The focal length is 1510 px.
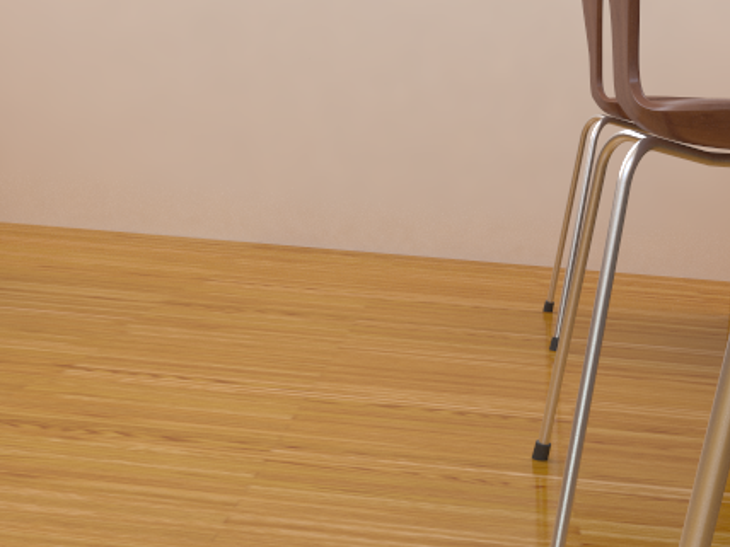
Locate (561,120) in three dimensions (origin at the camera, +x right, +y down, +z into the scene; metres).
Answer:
(0.44, -0.35, 3.41)

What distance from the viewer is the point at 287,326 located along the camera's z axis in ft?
7.82

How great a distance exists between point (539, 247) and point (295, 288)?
0.84m

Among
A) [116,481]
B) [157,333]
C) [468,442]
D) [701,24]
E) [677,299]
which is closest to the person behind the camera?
[116,481]

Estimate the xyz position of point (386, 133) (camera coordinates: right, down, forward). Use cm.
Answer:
(5, -32, 345)

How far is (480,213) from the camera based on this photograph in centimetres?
345

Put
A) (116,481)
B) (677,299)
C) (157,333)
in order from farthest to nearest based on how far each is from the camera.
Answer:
(677,299) > (157,333) > (116,481)

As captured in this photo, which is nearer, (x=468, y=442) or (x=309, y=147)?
(x=468, y=442)

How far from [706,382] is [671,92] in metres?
1.35

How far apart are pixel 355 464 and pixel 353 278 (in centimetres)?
145

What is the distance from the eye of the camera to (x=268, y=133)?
11.4 feet

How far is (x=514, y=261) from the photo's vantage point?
3.46m

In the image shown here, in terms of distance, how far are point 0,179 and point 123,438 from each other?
208 centimetres

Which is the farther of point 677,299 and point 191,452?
point 677,299

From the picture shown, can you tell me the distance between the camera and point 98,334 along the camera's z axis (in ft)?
7.17

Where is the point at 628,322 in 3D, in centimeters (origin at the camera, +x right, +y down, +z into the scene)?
(46, 9, 268)

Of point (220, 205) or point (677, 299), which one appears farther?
point (220, 205)

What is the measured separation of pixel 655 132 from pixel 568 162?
6.92 ft

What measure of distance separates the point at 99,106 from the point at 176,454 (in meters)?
2.08

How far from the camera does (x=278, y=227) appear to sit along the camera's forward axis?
3.50 metres

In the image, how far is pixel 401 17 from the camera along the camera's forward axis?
11.2 feet

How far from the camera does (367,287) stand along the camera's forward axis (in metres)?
2.90

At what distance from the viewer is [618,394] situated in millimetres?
2034
